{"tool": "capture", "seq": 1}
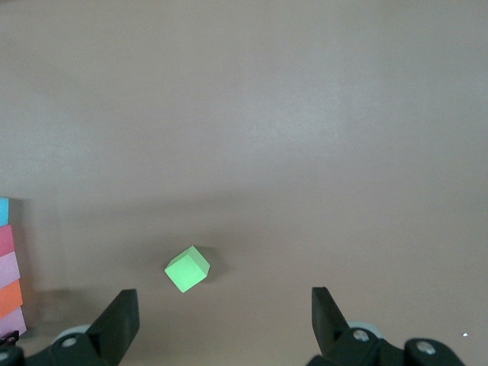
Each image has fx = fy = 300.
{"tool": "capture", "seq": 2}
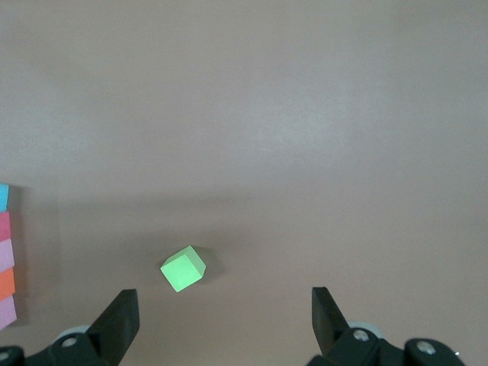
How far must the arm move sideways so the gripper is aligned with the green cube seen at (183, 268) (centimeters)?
Left by 10.7 cm.
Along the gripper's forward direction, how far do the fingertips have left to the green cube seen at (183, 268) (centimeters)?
39.6 cm.
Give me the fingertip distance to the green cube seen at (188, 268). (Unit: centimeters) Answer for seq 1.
43.8 cm.
